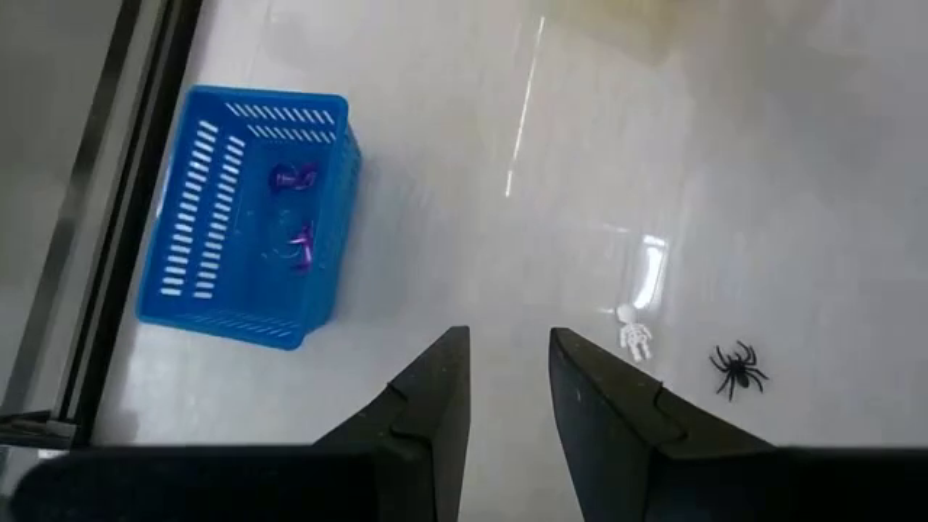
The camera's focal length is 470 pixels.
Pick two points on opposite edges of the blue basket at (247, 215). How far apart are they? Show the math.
Physical span ≈ 11.4 cm
Edges: (165, 193), (346, 230)
Span in the image = √((346 − 165)² + (230 − 193)²) = 185 px
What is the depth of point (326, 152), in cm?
33.3
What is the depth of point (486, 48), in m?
0.328
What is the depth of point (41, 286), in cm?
36.7
